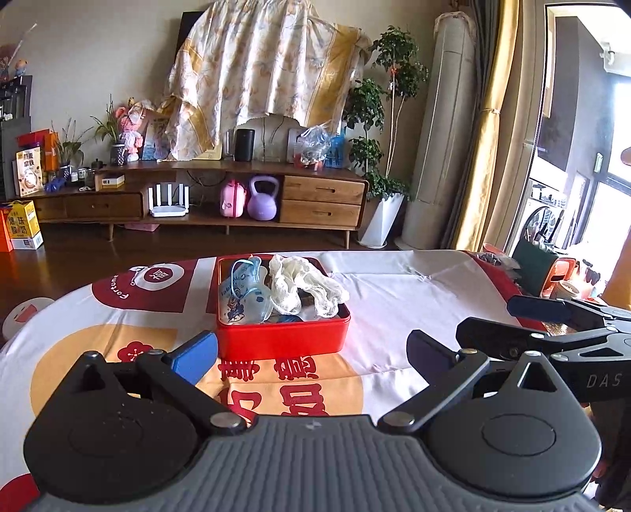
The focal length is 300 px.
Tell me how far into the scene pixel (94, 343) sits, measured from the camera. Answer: Estimated at 33.6 centimeters.
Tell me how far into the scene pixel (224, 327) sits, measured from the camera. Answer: Estimated at 34.5 centimeters.
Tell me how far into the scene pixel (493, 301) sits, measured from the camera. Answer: Estimated at 55.9 centimeters.
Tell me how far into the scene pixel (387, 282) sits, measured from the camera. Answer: Estimated at 61.7 centimeters.
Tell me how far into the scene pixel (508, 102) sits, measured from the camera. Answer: Estimated at 135.2 centimeters.
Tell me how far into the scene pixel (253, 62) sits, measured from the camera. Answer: Estimated at 145.8 centimeters.
